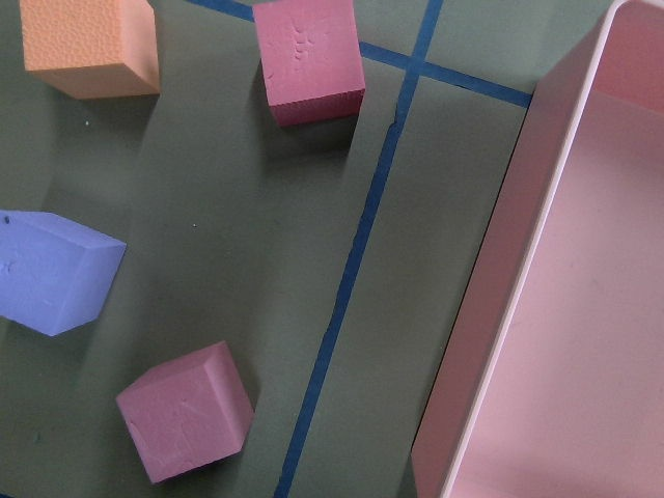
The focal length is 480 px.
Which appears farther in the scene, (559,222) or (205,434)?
(559,222)

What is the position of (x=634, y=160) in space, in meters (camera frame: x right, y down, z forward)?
(0.220, -0.064, 0.350)

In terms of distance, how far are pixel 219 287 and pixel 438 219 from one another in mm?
168

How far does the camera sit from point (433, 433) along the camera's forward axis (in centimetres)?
31.6

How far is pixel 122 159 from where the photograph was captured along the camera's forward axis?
349 mm

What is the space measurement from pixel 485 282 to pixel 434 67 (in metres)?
0.159

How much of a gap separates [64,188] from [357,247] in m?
0.218

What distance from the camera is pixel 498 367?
13.99 inches

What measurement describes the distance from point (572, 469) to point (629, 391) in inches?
2.84

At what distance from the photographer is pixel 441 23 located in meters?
0.347

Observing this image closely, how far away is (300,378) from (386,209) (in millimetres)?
140

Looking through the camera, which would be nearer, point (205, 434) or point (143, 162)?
point (205, 434)

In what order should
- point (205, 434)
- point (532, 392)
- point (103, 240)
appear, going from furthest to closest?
1. point (532, 392)
2. point (103, 240)
3. point (205, 434)

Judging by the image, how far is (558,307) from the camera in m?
0.354

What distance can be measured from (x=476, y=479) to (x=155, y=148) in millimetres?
341

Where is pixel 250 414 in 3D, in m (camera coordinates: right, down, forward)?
(-0.059, 0.120, 0.344)

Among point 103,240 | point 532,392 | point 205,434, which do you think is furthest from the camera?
point 532,392

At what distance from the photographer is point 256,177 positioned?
1.148 ft

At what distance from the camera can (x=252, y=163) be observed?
0.349m

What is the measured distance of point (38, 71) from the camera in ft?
0.945

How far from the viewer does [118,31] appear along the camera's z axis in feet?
0.939

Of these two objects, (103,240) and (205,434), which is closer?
(205,434)

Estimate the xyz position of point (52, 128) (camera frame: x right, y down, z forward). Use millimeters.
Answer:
(-204, -87, 347)
